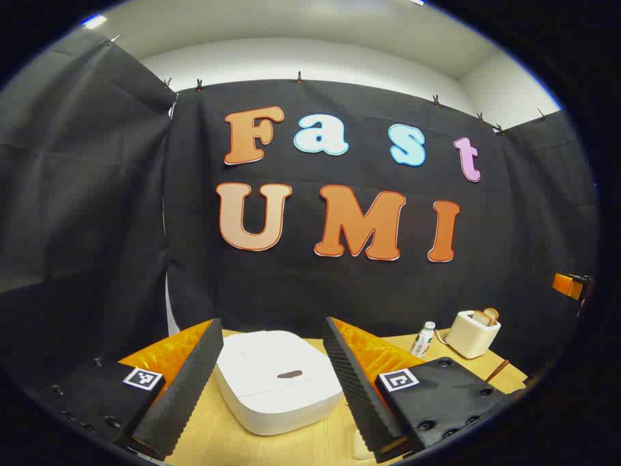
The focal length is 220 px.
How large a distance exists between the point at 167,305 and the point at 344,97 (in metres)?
1.42

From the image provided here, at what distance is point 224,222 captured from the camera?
0.85 m

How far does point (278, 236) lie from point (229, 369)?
0.60 meters

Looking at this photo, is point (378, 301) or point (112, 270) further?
point (378, 301)

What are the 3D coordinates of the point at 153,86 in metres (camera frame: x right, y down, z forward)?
(-0.679, -0.793, 0.581)

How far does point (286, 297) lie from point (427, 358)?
0.65 m

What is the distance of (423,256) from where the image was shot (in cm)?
86.1

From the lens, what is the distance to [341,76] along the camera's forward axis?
873 millimetres

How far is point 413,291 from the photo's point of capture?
34.02 inches

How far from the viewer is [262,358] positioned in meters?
0.38

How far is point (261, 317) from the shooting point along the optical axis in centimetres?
87.6

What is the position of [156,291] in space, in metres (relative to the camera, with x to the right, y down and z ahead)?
(-0.662, 0.298, 0.747)

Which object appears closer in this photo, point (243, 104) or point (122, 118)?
point (122, 118)

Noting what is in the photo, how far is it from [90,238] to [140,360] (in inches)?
26.69

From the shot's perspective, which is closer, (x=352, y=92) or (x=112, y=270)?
(x=112, y=270)

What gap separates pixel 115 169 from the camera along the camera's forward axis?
19.78 inches

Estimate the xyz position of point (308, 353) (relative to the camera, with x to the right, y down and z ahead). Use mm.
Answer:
(6, 300, 412)

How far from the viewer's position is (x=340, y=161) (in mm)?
843

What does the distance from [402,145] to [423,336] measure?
85.2cm

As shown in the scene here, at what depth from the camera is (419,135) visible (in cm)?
85.0

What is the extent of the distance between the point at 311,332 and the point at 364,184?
742mm
